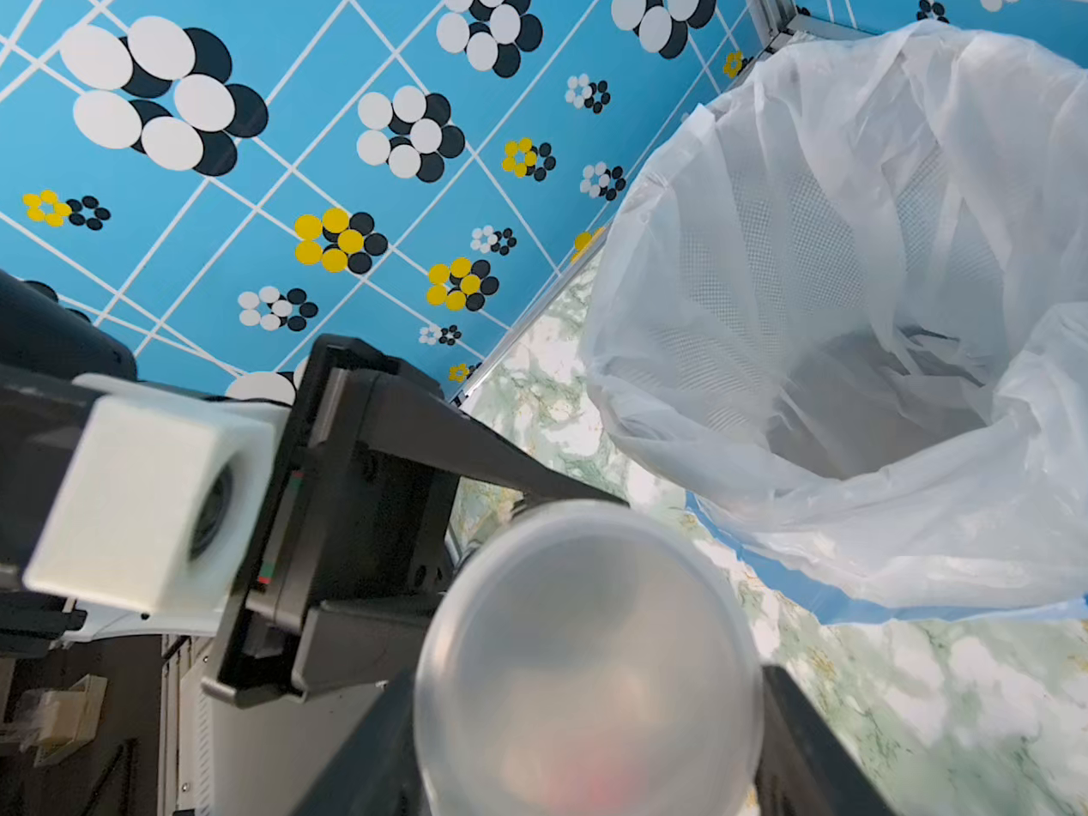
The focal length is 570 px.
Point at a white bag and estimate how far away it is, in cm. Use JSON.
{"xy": [861, 360], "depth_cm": 47.2}
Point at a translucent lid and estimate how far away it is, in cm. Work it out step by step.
Location: (587, 697)
Edge pixels: (415, 704), (759, 694)
Span in pixels = sqrt((759 - 415)**2 + (704 - 694)**2) = 344 px
True span ~ 5.2 cm
Depth = focal length * true span / span in pixels = 570 * 5.2 / 344 = 8.6 cm
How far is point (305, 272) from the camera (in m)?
0.662
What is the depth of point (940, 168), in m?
0.320
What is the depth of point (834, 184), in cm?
35.1
